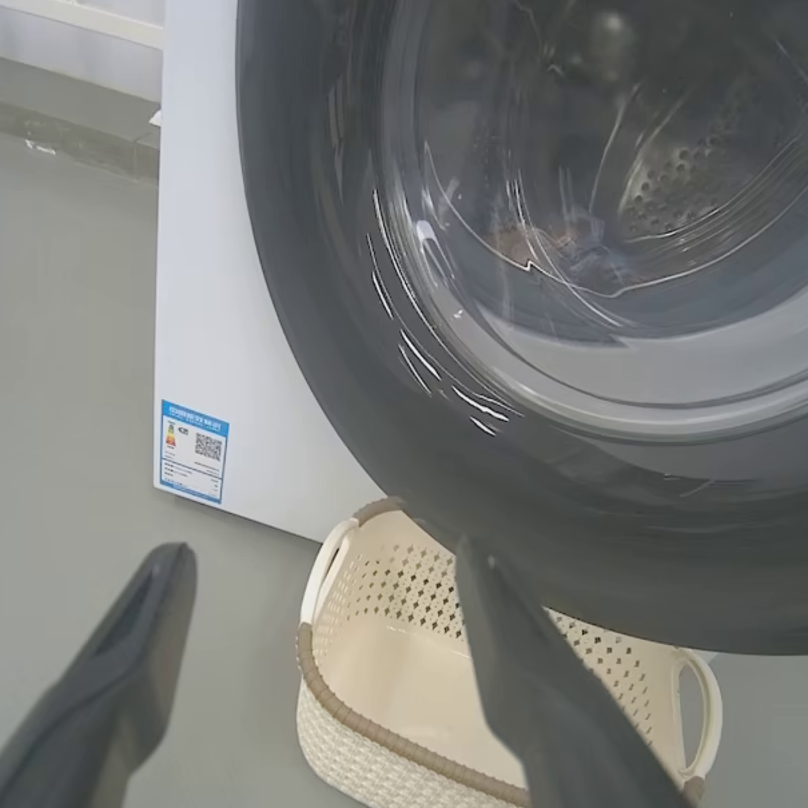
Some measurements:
Question: How far is the blue label sticker at <192, 434> to the basket at <401, 745>? [millimeters] Roughly is fine. Tell me briefly.
Answer: Around 330 millimetres, point to point.

Question: The blue label sticker — how wide is it in reality? [millimeters] Roughly is fine. Tell me briefly.
Answer: About 67 millimetres, judging by the image.

